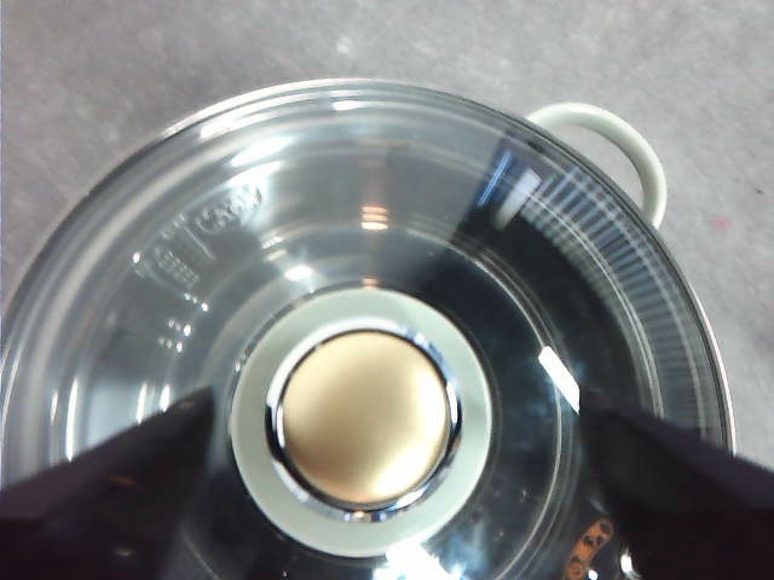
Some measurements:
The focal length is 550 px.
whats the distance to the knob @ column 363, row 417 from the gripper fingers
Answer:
The knob @ column 363, row 417 is 0.9 centimeters away.
